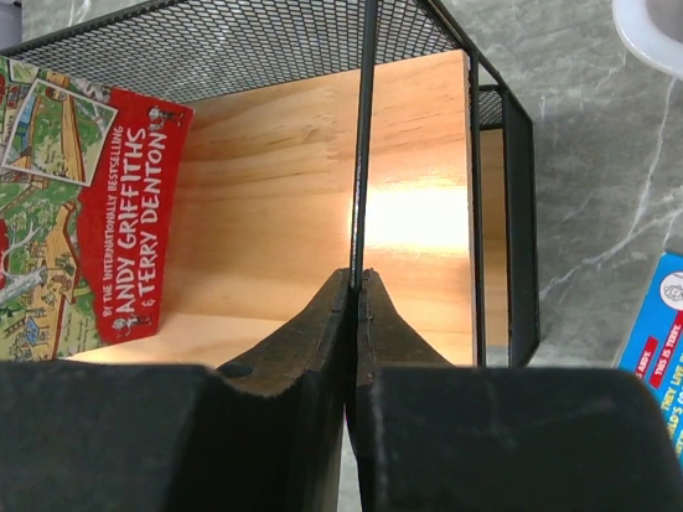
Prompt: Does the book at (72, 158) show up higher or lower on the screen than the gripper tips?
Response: higher

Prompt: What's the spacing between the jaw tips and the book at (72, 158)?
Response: 148 mm

